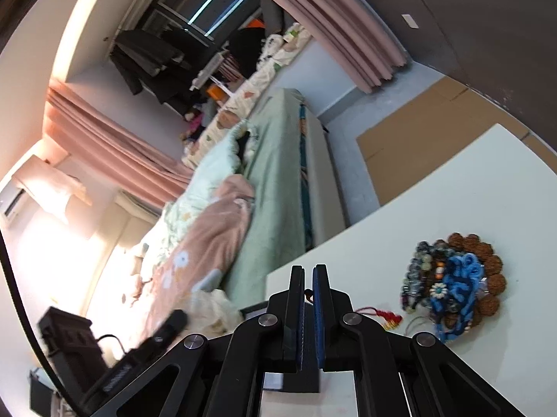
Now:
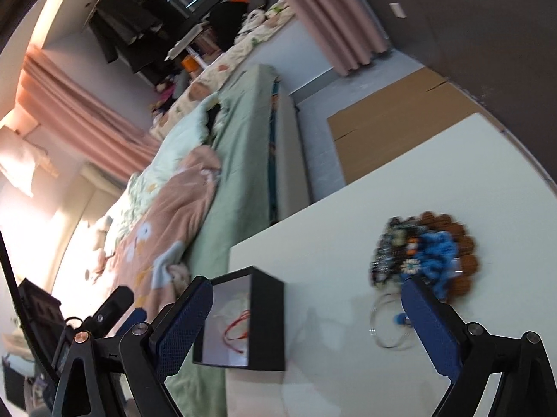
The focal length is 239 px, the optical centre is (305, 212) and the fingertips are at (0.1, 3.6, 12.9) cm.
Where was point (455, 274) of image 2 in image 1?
[483, 295]
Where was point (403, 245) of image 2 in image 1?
[431, 270]
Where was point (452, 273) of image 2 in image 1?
[480, 294]
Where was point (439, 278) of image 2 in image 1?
[467, 300]
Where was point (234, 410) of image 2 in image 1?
out of view
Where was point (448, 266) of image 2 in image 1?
[474, 287]
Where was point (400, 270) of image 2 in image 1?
[429, 294]
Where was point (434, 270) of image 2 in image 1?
[461, 293]
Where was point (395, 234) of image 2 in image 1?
[423, 258]
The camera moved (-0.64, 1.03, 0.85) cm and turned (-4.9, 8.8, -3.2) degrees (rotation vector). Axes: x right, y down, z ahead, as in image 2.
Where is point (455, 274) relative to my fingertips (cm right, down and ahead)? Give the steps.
In image 1: (483, 295)
Lens distortion: too large to triangulate
Depth by eye ≈ 15.9 cm
Right of the camera ≈ 12.0 cm
Down from the camera ≈ 5.0 cm
Offset = (right, down, depth) - fingertips = (12.0, 5.0, 15.9) - (0.1, 3.6, 12.9) = (11.9, 1.4, 3.0) cm
Is that point where the fingertips would close? no
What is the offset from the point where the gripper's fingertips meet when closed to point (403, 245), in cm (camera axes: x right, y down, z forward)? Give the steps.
In image 1: (431, 270)
Lens distortion: too large to triangulate
Depth by eye ≈ 18.7 cm
Right of the camera ≈ 8.1 cm
Down from the camera ≈ 2.8 cm
Offset = (right, down, depth) - fingertips = (8.1, 2.8, 18.7) - (0.1, 3.6, 12.9) = (8.0, -0.8, 5.8) cm
Is that point where the fingertips would close? no
